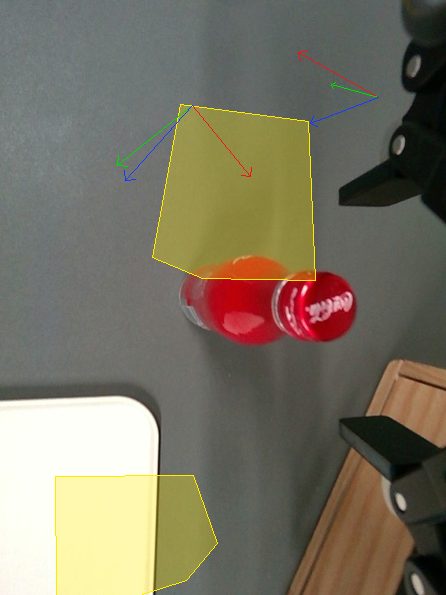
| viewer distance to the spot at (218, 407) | 30.7 centimeters. |
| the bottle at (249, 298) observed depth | 17.4 centimeters. |
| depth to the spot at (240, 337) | 19.7 centimeters. |
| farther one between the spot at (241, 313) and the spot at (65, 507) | The spot at (65, 507). |
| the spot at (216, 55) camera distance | 31.1 centimeters. |
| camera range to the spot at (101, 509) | 27.9 centimeters. |
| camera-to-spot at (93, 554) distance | 27.7 centimeters. |
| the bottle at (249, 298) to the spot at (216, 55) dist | 25.2 centimeters. |
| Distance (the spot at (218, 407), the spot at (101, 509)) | 12.0 centimeters. |
